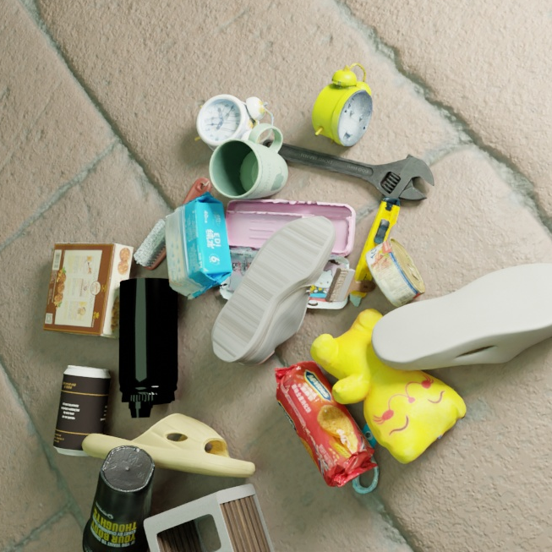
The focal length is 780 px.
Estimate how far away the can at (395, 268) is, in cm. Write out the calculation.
Edges: (376, 246), (412, 301)
Physical size across the line of sight ≈ 8.7 cm
Apparent size = √((412 − 376)² + (301 − 246)²) = 66 px
Depth = focal length × physical size / apparent size = 780 × 8.7 / 66 = 102.8 cm
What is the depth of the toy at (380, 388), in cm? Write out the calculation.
Edges: (320, 334), (429, 447)
Physical size across the line of sight ≈ 20.1 cm
Apparent size = √((429 − 320)² + (447 − 334)²) = 157 px
Depth = focal length × physical size / apparent size = 780 × 20.1 / 157 = 99.9 cm
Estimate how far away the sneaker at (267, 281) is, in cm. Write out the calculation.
Edges: (324, 217), (231, 362)
Physical size across the line of sight ≈ 23.8 cm
Apparent size = √((324 − 231)² + (362 − 217)²) = 172 px
Depth = focal length × physical size / apparent size = 780 × 23.8 / 172 = 107.9 cm
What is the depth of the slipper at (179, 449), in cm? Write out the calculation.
Edges: (83, 440), (256, 469)
Physical size across the line of sight ≈ 24.8 cm
Apparent size = √((256 − 83)² + (469 − 440)²) = 175 px
Depth = focal length × physical size / apparent size = 780 × 24.8 / 175 = 110.5 cm
